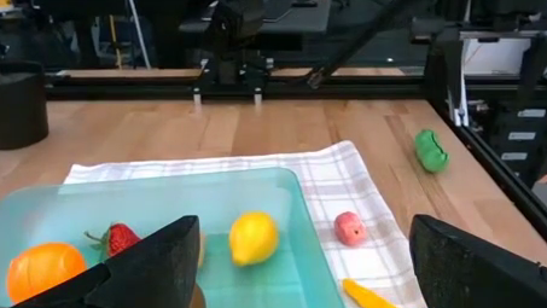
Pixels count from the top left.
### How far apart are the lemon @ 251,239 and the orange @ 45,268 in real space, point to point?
about 16 cm

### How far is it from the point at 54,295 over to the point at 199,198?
about 31 cm

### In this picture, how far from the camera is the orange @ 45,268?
about 28 cm

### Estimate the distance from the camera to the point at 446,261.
about 9 cm

